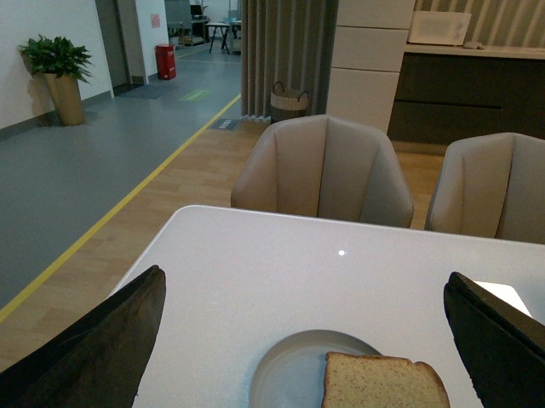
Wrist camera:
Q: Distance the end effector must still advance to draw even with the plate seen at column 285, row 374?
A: 20.2 cm
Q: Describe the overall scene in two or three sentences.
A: A white table with rounded corners holds a plate with a slice of bread, and dark gripper fingers reach in from both sides. Padded beige chairs stand behind the table, with cabinets and a curtain further back. To the left, a yellow line separates wood-look flooring from a grey floor, where a potted plant stands by the wall.
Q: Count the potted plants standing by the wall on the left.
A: There is one potted plant by the wall on the left.
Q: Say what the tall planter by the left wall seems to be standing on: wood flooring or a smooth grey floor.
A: A smooth grey floor.
